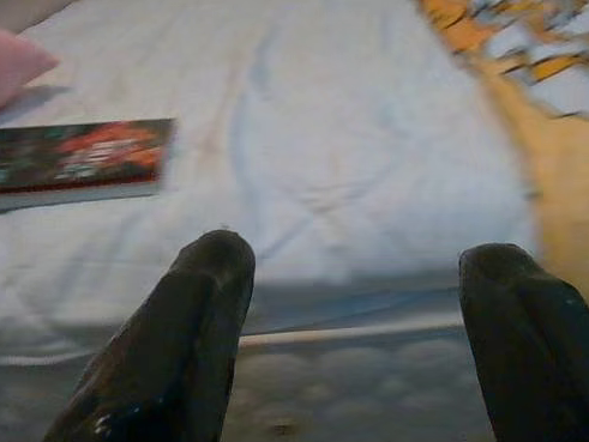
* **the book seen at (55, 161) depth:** 48.5 cm
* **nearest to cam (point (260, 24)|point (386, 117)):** Point (386, 117)
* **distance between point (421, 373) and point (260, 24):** 67.0 cm
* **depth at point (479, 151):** 45.2 cm
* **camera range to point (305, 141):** 50.0 cm
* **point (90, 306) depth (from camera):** 40.2 cm
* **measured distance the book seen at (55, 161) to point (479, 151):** 40.6 cm
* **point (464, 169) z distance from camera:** 43.7 cm
